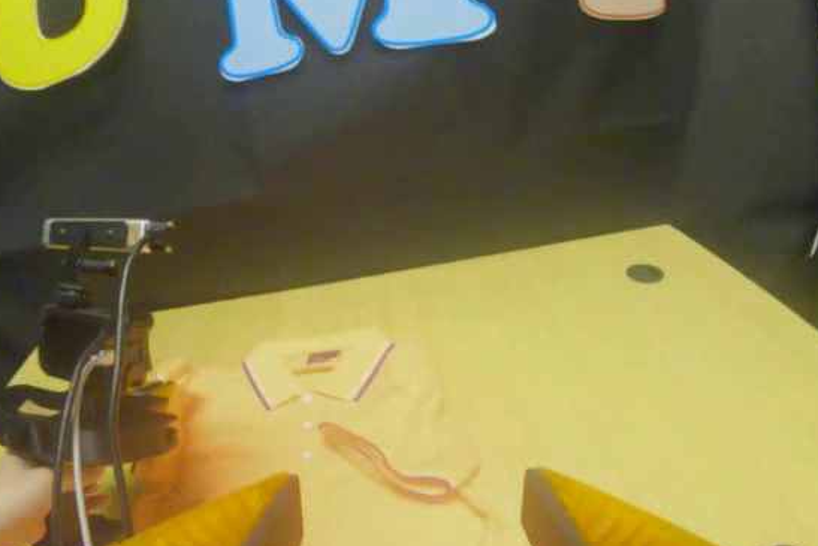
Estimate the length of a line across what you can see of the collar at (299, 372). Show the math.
Real span ≈ 15.6 cm
Opposite edges: (249, 379), (384, 361)
Span in the image = √((384 − 249)² + (379 − 361)²) = 136 px
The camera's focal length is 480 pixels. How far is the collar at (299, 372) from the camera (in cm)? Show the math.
Depth = focal length × real span ÷ span in the image = 480 × 15.6 ÷ 136 = 55.1 cm
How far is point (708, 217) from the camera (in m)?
0.692
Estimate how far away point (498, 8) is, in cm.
50.0
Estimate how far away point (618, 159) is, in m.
0.654
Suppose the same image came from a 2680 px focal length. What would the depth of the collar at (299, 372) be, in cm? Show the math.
Depth = focal length × real span ÷ span in the image = 2680 × 15.6 ÷ 136 = 307.4 cm
